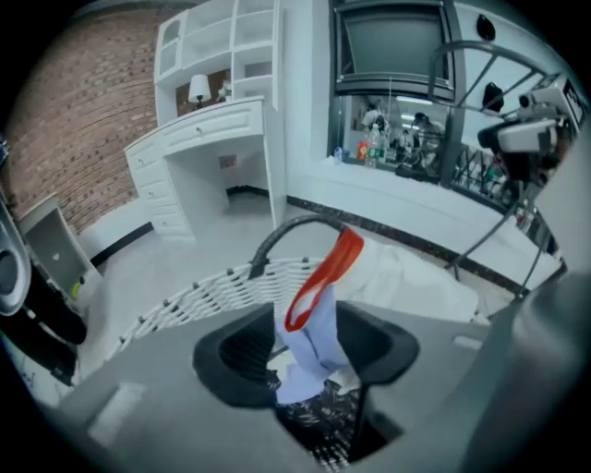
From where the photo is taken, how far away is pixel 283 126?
3.073ft

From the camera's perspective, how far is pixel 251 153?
1331 mm

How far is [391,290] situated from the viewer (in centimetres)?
14.2

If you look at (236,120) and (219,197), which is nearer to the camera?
(236,120)

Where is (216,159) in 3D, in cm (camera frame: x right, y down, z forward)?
(-75.2, -65.7, 101.2)

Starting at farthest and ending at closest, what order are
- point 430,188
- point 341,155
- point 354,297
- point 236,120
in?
point 341,155
point 430,188
point 236,120
point 354,297

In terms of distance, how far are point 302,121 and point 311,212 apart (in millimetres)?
711

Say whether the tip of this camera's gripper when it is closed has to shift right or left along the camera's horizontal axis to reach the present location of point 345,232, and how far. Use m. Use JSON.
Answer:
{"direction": "right", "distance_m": 0.039}

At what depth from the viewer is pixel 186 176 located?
70.9 cm

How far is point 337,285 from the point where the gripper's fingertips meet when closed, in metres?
0.048

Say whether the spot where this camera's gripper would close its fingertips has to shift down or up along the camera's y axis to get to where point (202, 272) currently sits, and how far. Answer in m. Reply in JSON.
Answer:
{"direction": "down", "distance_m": 0.150}

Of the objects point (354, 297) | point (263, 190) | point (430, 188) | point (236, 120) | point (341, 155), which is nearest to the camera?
point (354, 297)

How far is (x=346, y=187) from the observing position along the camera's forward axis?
89.9 cm

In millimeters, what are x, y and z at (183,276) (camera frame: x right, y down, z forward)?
(-656, 227, 611)

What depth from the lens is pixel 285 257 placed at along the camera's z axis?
0.758 m

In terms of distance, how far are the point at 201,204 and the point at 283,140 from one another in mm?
796

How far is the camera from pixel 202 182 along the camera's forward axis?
2.888 feet

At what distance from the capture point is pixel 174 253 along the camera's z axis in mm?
747

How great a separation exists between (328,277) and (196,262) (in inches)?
34.02

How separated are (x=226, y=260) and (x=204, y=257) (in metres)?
0.162

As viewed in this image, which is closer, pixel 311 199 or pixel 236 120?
pixel 236 120

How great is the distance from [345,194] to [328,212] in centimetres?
21.2

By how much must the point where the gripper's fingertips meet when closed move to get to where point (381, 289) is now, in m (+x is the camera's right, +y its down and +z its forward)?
(0.083, 0.010, 0.035)

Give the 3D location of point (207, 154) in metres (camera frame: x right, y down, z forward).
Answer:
(-0.752, -0.629, 0.880)

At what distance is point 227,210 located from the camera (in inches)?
48.75

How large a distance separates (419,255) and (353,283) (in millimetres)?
906

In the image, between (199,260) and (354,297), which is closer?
(354,297)
